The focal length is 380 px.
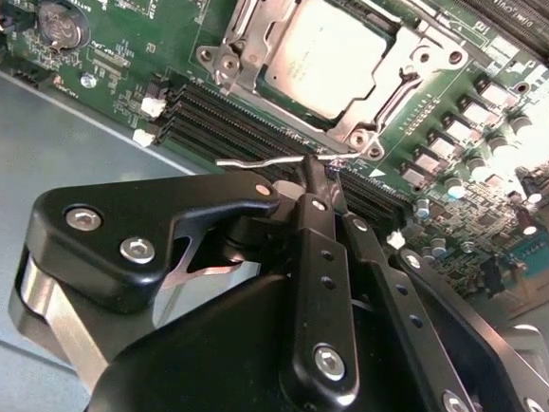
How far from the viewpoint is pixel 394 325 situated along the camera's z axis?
0.263 feet

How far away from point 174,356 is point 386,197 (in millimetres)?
164

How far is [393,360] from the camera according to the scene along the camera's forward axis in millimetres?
76

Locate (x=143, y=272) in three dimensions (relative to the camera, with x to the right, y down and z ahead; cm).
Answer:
(-2.5, 1.3, 7.1)

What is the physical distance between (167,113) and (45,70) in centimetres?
7.2

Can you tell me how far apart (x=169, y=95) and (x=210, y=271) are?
0.103 m

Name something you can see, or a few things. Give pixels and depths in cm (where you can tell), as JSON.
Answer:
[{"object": "cpu cover", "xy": [240, 48], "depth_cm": 16.5}, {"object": "thin silver wire locking lever", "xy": [283, 160]}]

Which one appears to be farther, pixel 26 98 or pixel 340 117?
pixel 26 98

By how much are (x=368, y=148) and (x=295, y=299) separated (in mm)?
126

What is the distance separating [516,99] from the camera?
15.6 centimetres

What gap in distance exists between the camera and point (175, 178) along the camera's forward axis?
10.3 centimetres

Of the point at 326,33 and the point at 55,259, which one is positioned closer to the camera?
the point at 55,259

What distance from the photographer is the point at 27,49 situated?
0.639 feet

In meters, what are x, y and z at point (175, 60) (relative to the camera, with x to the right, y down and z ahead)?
(-0.047, -0.070, 0.180)

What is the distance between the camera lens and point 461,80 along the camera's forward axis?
0.515 feet

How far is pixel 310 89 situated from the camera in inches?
6.53

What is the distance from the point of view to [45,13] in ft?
0.567
